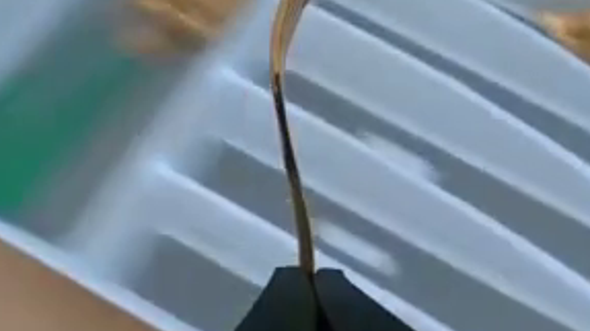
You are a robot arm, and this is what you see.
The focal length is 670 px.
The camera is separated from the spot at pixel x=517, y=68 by 38 centimeters.
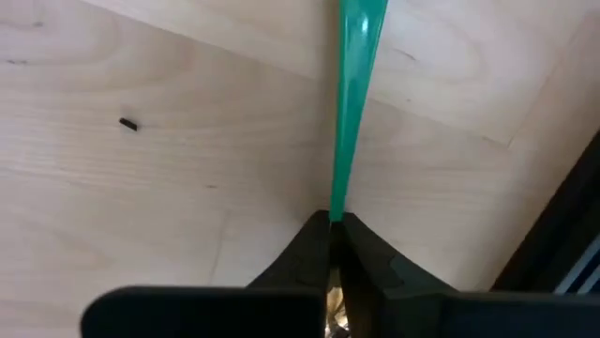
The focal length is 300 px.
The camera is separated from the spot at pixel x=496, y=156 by 11 centimeters.
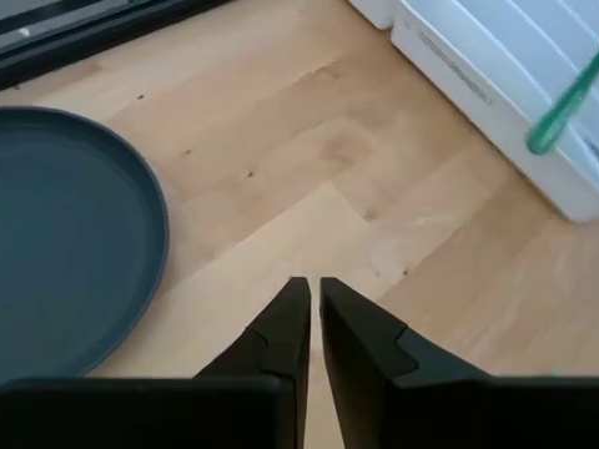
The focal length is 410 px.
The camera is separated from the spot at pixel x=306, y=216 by 31 centimeters.
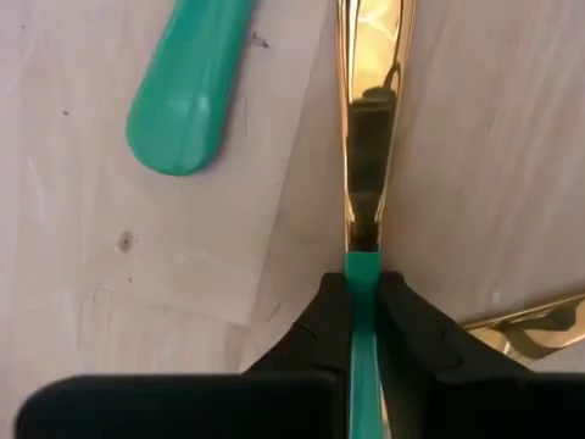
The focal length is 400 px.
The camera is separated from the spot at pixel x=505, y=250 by 8 centimeters.
